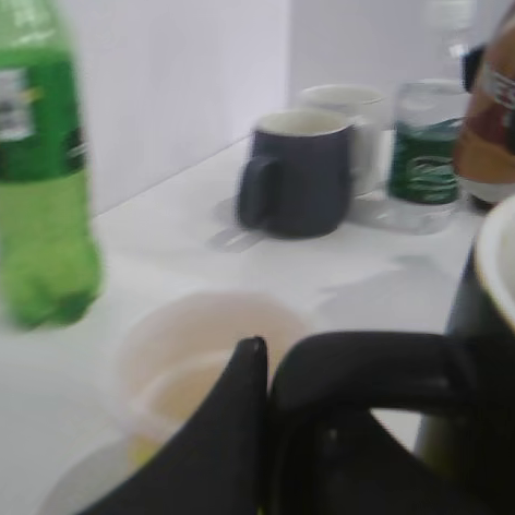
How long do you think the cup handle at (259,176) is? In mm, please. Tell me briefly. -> About 53 millimetres, I think.
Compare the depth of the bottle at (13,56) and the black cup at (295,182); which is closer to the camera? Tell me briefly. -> It looks like the bottle is nearer.
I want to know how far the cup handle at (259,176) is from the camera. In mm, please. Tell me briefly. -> Looks like 392 millimetres.
